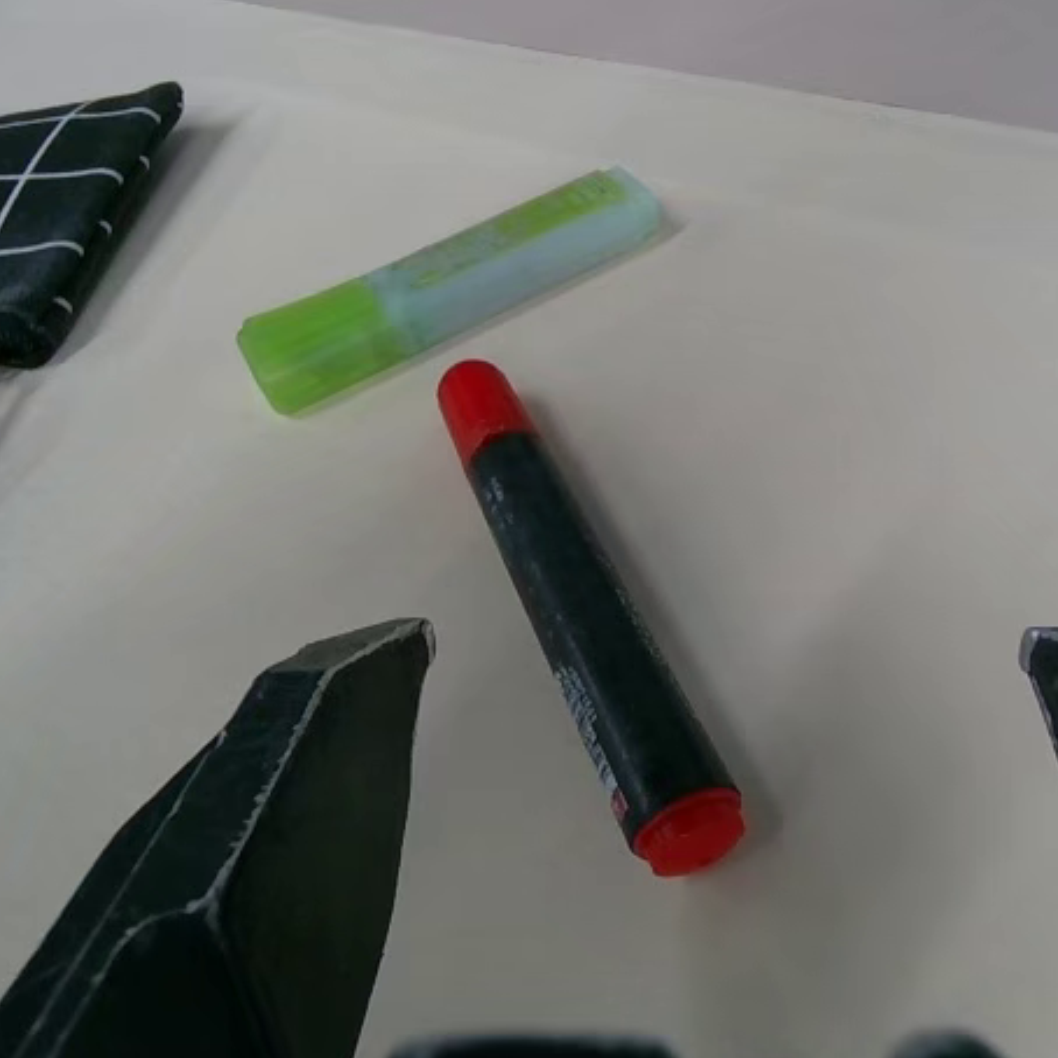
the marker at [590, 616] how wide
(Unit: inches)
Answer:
about 0.7 inches
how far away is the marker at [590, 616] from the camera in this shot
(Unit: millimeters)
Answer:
about 176 millimeters
